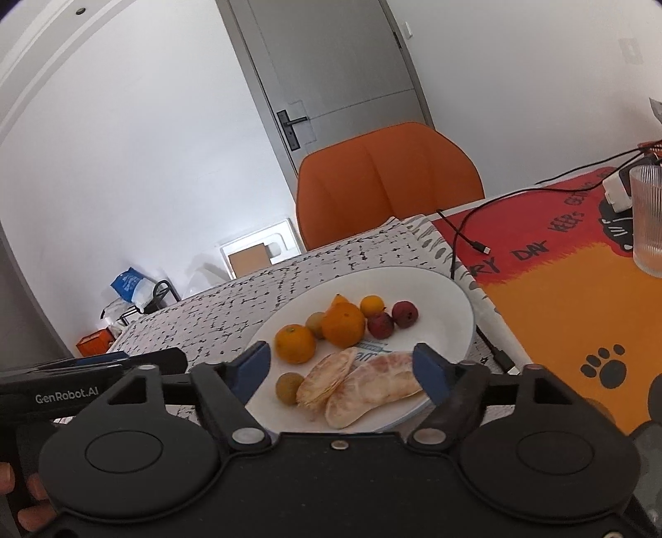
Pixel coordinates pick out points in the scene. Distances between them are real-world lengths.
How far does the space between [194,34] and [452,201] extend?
171.2 centimetres

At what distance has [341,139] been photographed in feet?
5.167

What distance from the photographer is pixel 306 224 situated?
2.330ft

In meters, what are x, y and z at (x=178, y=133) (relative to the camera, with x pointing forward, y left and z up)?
(1.487, 0.938, 0.813)

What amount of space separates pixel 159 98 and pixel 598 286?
2041 millimetres

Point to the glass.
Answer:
(648, 219)

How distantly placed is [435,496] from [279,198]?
5.783ft

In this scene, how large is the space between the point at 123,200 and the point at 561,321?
2.191 metres

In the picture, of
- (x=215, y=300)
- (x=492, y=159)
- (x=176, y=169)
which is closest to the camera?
(x=215, y=300)

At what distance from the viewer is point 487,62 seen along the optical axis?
782 millimetres

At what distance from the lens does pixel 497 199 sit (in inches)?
19.36

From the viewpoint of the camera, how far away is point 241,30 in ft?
4.112

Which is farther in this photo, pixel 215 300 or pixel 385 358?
pixel 215 300

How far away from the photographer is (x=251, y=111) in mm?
1478

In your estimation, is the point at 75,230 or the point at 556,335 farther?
the point at 75,230

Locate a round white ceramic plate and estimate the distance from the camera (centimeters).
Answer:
(451,306), 24.8 centimeters

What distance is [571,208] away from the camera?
14.74 inches

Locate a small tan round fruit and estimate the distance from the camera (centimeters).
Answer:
(289, 387), 23.7 centimeters

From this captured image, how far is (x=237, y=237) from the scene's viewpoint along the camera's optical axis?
178.4 centimetres

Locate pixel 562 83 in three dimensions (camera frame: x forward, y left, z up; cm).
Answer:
(51.2, -55.6, 47.6)
